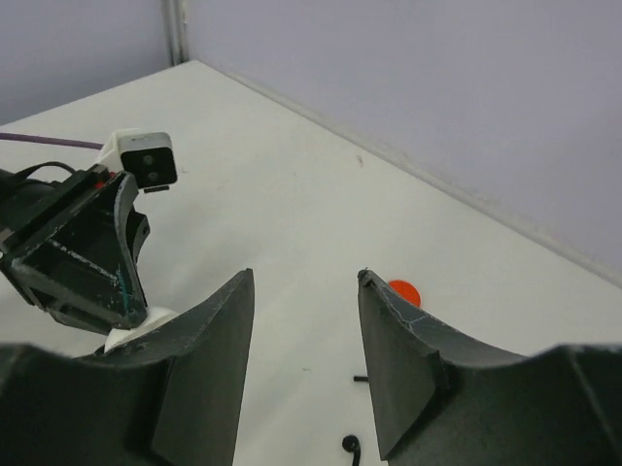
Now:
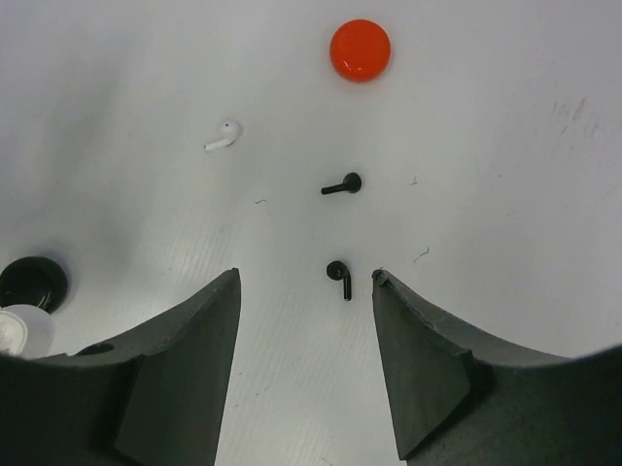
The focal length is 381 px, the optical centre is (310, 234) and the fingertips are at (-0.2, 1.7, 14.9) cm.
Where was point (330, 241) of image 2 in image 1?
[351, 418]
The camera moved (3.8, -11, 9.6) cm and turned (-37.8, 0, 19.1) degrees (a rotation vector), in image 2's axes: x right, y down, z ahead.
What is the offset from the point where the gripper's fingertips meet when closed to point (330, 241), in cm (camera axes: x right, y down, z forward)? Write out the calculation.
Match in image 1: (351, 418)
Lens distortion: small
Without the rotation = (351, 418) rotated by (37.8, 0, -19.1) degrees = (361, 135)
Disparity in y = 135 − 241 = -106 px
Pixels from centre = 135 − 234 = -99 px
Depth = (focal length × move down − pixels from centre × move ahead) / disparity = (381 × (-11) − (-99) × 9.6) / (-106) = (-4191 − (-950.4)) / (-106) = -3240.6 / (-106) = 30.6 cm
Right of the camera = (x − centre x) × depth / focal length = (330 − 310) × 30.6 / 381 = 1.6 cm
Down from the camera = (y − centre y) × depth / focal length = (241 − 234) × 30.6 / 381 = 0.6 cm
Offset = (right, down, depth) − fingertips = (1.6, 0.6, 30.6) − (-0.2, 1.7, 14.9) = (1.8, -1.1, 15.7) cm
Would closing now pinch that exact spot? no
